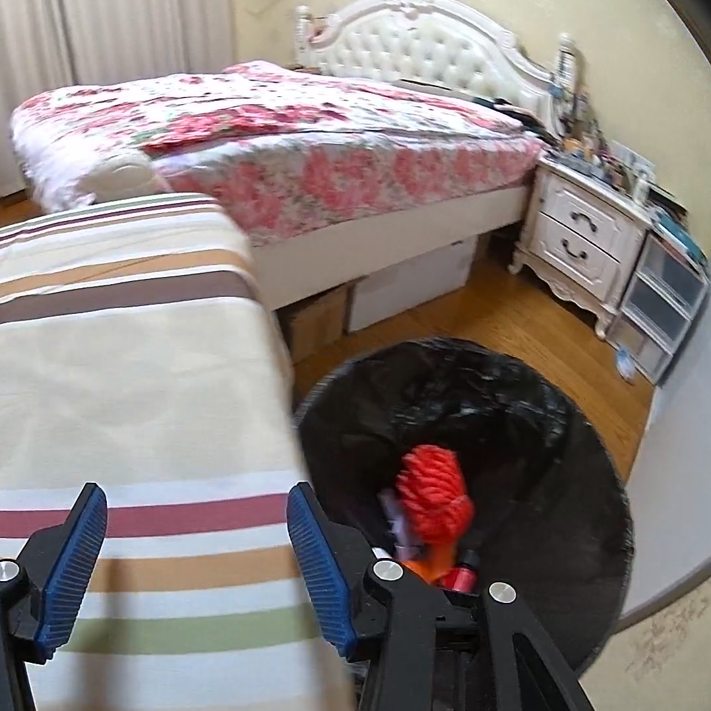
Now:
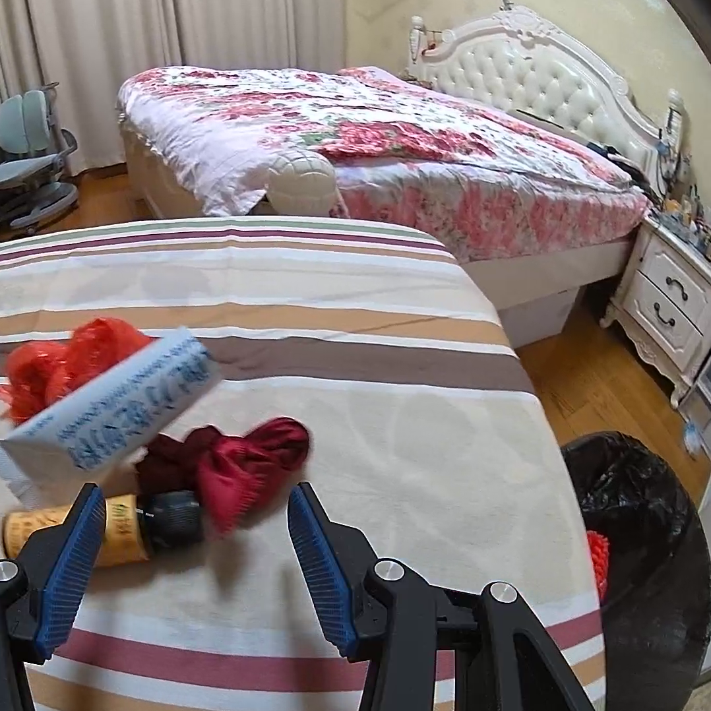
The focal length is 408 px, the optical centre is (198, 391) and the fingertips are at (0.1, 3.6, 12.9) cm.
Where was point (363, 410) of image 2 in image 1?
[49, 336]
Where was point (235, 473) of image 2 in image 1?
out of view
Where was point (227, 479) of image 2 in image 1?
out of view
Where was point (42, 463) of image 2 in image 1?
out of view
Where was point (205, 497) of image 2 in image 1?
out of view
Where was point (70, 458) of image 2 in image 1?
out of view
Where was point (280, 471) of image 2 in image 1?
out of view
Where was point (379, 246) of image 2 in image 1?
[144, 213]
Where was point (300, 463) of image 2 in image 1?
out of view
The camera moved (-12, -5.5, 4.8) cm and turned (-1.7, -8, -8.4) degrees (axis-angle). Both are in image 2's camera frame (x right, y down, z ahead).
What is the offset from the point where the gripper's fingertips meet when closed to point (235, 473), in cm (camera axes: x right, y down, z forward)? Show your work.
Same point in image 1: out of view, so can't triangulate
Depth by eye ~ 13.1 cm
Right of the camera = (x - centre x) * depth / focal length = (235 - 198) * 13.1 / 408 = 1.2 cm
Down from the camera = (y - centre y) * depth / focal length = (473 - 391) * 13.1 / 408 = 2.6 cm
Offset = (right, down, depth) - fingertips = (1.2, 2.6, 13.1) - (0.1, 3.6, 12.9) = (1.1, -1.0, 0.2) cm
Between the fingers? yes
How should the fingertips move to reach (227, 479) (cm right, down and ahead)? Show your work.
Same point in image 1: out of view, so can't triangulate
Depth by eye ~ 13.0 cm
Right of the camera = (x - centre x) * depth / focal length = (227 - 198) * 13.0 / 408 = 0.9 cm
Down from the camera = (y - centre y) * depth / focal length = (479 - 391) * 13.0 / 408 = 2.8 cm
Offset = (right, down, depth) - fingertips = (0.9, 2.8, 13.0) - (0.1, 3.6, 12.9) = (0.8, -0.8, 0.1) cm
Between the fingers? yes
